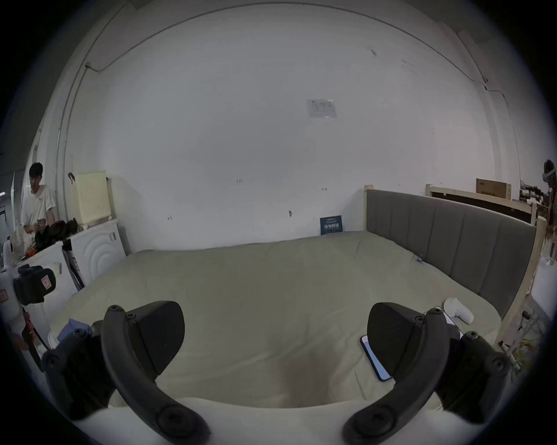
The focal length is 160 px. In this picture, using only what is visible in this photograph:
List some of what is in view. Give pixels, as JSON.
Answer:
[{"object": "white controller", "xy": [458, 310]}, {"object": "grey headboard", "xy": [451, 240]}]

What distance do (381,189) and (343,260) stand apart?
2.733 feet

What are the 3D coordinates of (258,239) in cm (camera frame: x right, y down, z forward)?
(-15.2, 12.5, 122.3)

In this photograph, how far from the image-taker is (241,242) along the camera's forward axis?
1.22 meters

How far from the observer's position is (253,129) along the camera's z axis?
1051mm

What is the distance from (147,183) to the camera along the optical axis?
1.08m

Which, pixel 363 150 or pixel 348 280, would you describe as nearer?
pixel 348 280

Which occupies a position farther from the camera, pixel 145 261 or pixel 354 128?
pixel 354 128

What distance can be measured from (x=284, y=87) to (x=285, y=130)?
378mm

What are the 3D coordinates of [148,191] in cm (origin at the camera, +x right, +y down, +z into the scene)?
(-109.2, -26.3, 109.6)

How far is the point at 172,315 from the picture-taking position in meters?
0.07

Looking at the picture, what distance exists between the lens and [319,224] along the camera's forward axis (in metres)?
1.23

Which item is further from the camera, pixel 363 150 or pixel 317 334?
pixel 363 150

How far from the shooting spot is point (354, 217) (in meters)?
1.23

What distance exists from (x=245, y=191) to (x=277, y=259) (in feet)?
1.80

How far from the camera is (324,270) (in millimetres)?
701

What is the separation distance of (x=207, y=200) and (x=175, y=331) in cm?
119.6

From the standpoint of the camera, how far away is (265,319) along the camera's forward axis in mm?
462
